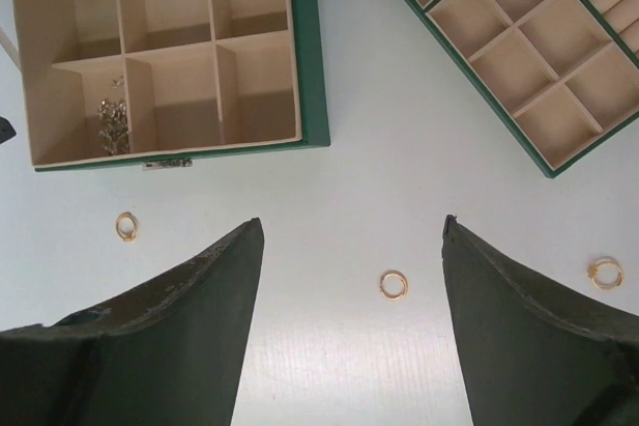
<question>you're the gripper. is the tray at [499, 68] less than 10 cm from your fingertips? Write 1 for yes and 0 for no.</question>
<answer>0</answer>
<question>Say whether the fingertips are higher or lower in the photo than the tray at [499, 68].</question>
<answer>lower</answer>
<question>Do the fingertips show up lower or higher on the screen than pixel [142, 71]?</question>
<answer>lower</answer>
